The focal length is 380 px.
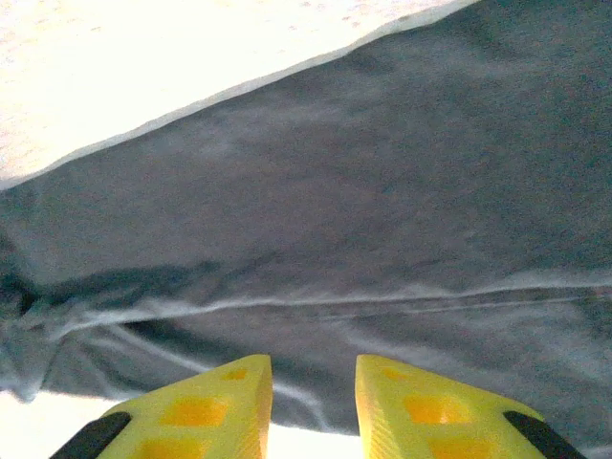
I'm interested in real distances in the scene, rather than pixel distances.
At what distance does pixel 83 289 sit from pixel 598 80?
1.273 feet

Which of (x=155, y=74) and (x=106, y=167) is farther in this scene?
(x=106, y=167)

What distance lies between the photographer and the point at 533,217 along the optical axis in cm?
17.1

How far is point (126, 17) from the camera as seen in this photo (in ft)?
0.794

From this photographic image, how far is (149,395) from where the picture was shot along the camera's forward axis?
0.228 ft

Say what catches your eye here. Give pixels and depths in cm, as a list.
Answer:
- grey t-shirt (335, 221): 21.6 cm

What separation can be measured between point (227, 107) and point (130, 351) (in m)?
0.240

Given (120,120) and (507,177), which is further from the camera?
(120,120)

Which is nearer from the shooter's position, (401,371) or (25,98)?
(401,371)

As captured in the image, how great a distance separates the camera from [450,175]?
0.598 ft

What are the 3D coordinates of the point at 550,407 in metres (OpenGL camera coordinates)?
(0.125, -0.090, -0.190)

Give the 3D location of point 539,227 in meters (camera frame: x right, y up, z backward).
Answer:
(0.107, 0.003, -0.171)

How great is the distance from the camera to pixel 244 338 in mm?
272

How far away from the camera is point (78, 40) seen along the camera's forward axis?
26.6 cm

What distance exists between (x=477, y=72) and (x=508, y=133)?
31mm

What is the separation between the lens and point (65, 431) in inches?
17.31

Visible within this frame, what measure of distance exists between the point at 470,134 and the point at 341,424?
20.0 centimetres

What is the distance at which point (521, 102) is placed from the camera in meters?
0.162
